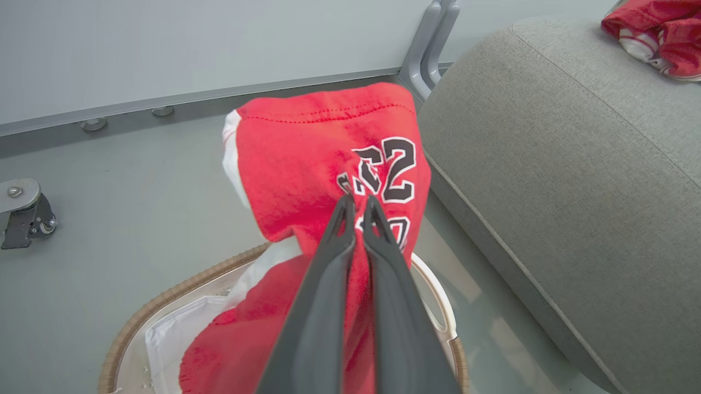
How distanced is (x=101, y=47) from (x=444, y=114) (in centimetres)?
48.0

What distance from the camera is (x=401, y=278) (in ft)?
0.228

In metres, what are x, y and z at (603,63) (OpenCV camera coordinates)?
(0.294, -0.147, 0.297)

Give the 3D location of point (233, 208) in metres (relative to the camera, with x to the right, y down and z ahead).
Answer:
(-0.192, 0.032, 0.433)

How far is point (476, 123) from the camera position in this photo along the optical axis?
1.217 ft

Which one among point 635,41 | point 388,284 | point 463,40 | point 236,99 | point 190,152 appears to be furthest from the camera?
point 463,40

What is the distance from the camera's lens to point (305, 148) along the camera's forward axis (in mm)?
115

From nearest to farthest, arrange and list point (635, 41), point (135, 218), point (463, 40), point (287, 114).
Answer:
point (287, 114) → point (635, 41) → point (135, 218) → point (463, 40)

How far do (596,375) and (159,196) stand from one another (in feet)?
2.291

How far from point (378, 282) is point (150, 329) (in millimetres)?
251

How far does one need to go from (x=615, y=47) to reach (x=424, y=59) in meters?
0.420

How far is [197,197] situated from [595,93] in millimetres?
551

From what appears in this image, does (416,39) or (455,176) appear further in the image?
(416,39)

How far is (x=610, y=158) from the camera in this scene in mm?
274

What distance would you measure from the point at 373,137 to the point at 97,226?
0.452 meters

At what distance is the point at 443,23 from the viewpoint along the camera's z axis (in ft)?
1.987

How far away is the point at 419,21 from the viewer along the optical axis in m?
0.574

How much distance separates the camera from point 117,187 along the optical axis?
0.402 m

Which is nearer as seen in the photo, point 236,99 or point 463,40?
point 236,99

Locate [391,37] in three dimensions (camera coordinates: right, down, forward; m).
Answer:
(0.088, -0.327, 0.572)

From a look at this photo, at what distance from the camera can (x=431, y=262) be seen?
47.2 centimetres

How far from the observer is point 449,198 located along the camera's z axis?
0.464 meters

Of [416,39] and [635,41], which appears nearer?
[635,41]
